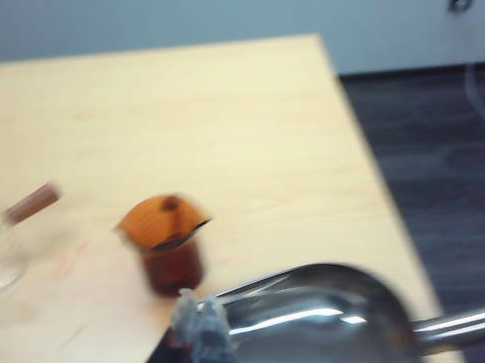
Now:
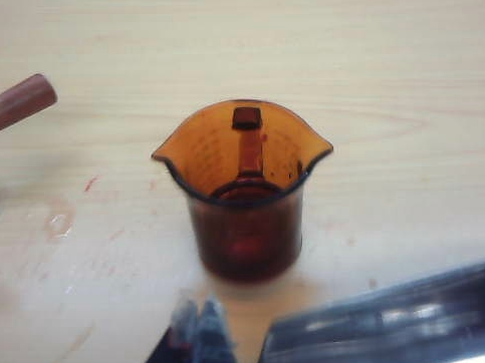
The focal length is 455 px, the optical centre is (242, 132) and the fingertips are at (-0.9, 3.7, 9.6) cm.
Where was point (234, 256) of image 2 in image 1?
[164, 281]
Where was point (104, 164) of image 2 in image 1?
[90, 235]
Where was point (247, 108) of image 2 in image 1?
[169, 199]
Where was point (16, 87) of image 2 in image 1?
[35, 192]
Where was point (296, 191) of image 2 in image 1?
[189, 240]
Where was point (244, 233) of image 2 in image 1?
[169, 267]
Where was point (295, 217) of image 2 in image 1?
[195, 256]
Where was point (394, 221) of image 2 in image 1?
[259, 257]
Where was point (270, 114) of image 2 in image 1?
[181, 202]
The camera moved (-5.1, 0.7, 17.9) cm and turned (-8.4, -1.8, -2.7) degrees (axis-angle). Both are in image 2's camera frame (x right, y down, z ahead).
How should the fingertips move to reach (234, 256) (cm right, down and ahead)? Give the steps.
Same point in image 1: (164, 281)
Lens distortion: small
Without the rotation = (164, 281) rotated by (8.4, 1.8, 2.7) degrees = (176, 206)
Parallax in x = 176 - 234 = -58 px
Pixels from centre = 176 - 242 = -66 px
Depth = (focal length * move right - pixels from centre * move ahead) / parallax = (455 * (-5.1) - (-66) * 17.9) / (-58) = (-2320.5 - (-1181.4)) / (-58) = -1139.1 / (-58) = 19.6 cm
Right of the camera = (x - centre x) * depth / focal length = (234 - 242) * 19.6 / 455 = -0.3 cm
Down from the camera = (y - centre y) * depth / focal length = (256 - 132) * 19.6 / 455 = 5.3 cm
Offset = (right, down, depth) - fingertips = (-0.3, 5.3, 19.6) - (-0.9, 3.7, 9.6) = (0.6, 1.6, 10.0) cm
Between the fingers? no
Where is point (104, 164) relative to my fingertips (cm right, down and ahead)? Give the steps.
Same point in image 1: (90, 235)
Lens distortion: small
Without the rotation = (90, 235) rotated by (8.4, 1.8, 2.7) degrees = (106, 159)
Parallax in y = 159 - 164 = -5 px, too small to triangulate
Depth: about 26.2 cm
Right of the camera = (x - centre x) * depth / focal length = (104 - 242) * 26.2 / 455 = -7.9 cm
Down from the camera = (y - centre y) * depth / focal length = (164 - 132) * 26.2 / 455 = 1.8 cm
Offset = (right, down, depth) - fingertips = (-7.9, 1.8, 26.2) - (-0.9, 3.7, 9.6) = (-7.0, -1.9, 16.6) cm
Between the fingers? no
